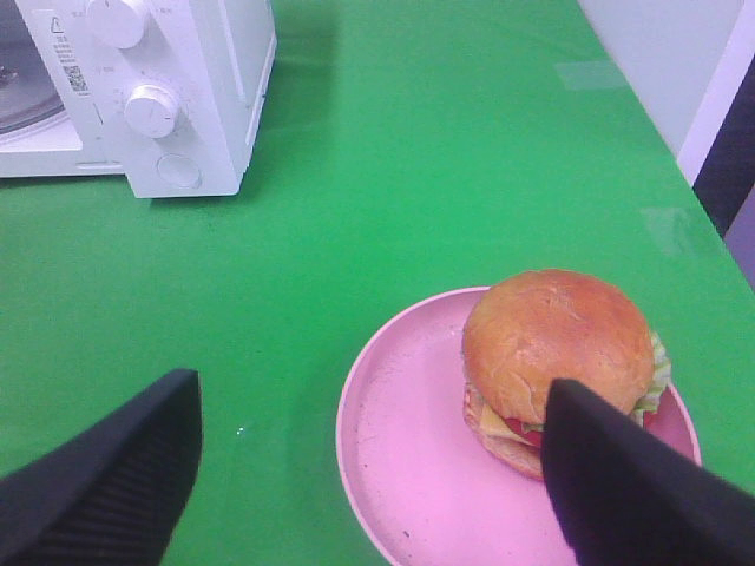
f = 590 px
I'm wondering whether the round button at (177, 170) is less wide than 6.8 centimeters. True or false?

true

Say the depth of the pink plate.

Seen from the camera, the pink plate lies at a depth of 34.5 centimeters.

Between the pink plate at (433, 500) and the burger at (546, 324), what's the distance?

As the crow flies, the pink plate at (433, 500) to the burger at (546, 324) is 12.5 centimeters.

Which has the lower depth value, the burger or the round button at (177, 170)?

Between the burger and the round button at (177, 170), the one more in the foreground is the burger.

